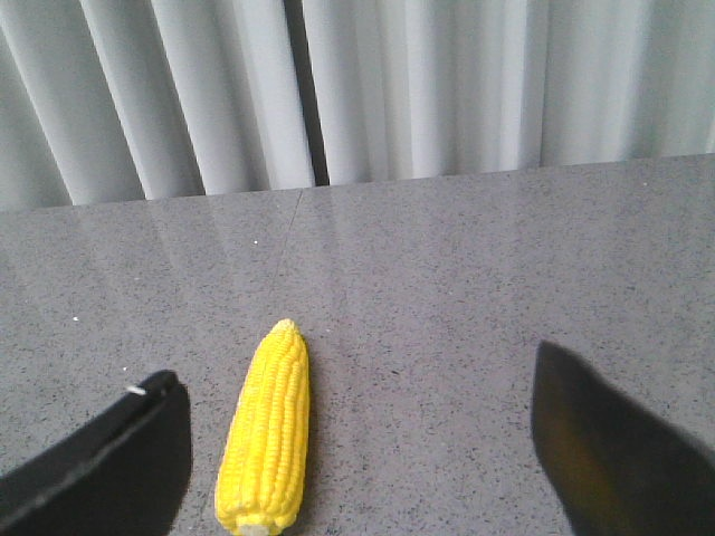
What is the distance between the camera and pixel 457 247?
0.581m

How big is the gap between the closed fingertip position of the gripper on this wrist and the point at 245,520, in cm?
23.3

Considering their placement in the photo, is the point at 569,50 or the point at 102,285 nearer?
the point at 102,285

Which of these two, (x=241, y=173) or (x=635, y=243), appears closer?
(x=635, y=243)

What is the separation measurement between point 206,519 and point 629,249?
1.458 feet

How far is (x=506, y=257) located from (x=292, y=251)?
23.0cm

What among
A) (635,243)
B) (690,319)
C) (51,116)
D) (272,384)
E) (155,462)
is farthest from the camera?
(51,116)

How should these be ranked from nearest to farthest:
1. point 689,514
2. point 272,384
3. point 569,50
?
point 689,514 → point 272,384 → point 569,50

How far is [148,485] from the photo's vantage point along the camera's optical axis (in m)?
0.095

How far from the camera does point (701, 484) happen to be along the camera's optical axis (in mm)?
69

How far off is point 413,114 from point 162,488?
65.3 cm

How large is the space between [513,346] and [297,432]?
7.59 inches

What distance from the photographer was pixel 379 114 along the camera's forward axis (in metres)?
0.721

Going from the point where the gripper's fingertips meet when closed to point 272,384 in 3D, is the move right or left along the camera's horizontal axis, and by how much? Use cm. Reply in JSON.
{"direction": "left", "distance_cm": 5.9}

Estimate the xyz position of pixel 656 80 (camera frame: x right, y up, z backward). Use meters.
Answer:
(0.367, 0.211, -0.673)

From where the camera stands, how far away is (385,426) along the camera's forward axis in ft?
1.287

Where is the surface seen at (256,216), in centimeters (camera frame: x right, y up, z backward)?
(-12.3, 4.9, -69.6)

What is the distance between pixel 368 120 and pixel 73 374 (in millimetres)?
458

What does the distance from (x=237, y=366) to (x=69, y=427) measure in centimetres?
13.0

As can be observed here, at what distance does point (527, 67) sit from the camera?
66.0 cm

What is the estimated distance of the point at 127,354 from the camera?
1.610ft

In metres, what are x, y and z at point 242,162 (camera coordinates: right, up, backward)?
(-0.156, 0.130, -0.772)

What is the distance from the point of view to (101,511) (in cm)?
8.0

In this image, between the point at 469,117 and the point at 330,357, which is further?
the point at 469,117

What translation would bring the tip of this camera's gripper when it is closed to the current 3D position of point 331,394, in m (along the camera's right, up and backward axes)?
(-0.020, -0.076, -0.307)

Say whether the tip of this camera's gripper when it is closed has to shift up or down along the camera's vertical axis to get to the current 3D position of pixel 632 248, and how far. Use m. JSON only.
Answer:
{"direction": "up", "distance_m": 0.038}

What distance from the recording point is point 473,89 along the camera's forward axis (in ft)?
2.286
